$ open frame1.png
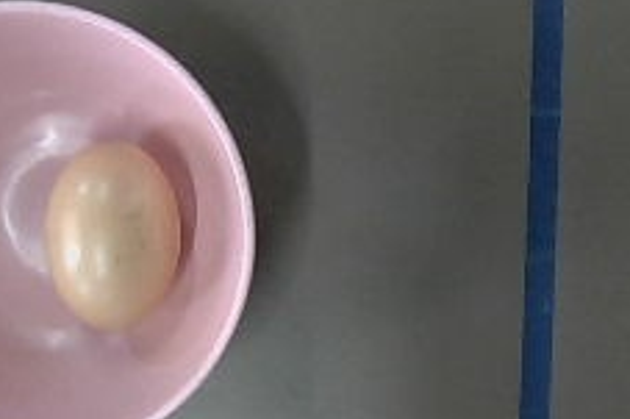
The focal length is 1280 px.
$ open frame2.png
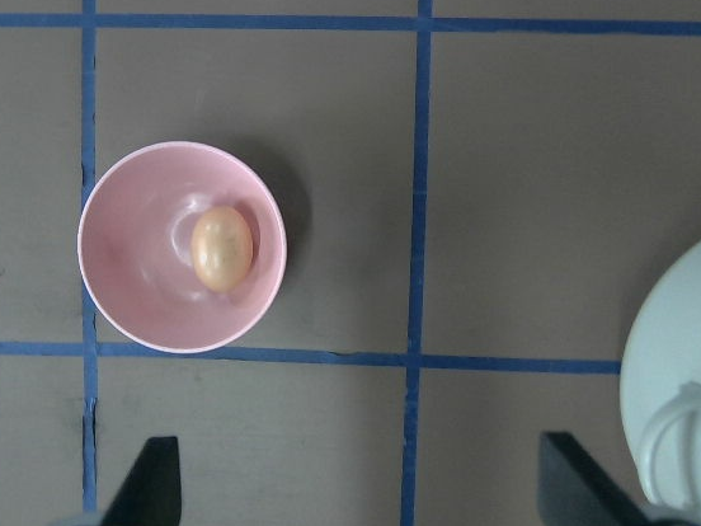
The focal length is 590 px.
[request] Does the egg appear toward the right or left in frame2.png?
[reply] left
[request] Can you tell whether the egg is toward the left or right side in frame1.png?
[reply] left
